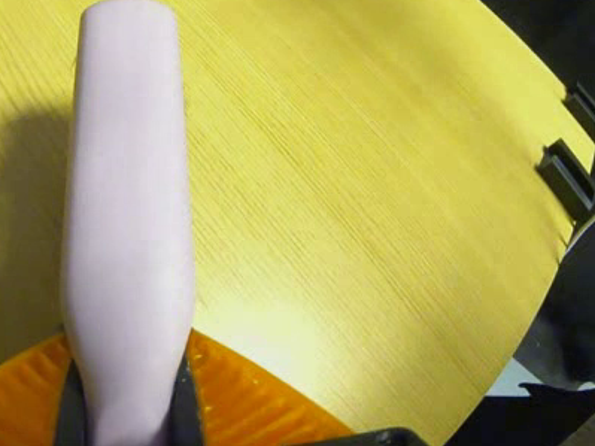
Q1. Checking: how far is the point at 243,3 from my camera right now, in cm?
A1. 26.9 cm

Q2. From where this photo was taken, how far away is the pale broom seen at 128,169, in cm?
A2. 11.6 cm

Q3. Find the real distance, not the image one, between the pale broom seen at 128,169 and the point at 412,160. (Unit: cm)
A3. 20.4 cm

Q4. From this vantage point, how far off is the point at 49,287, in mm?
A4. 167 mm

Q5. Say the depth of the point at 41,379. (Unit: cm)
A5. 10.7 cm

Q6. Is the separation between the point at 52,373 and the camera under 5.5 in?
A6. yes

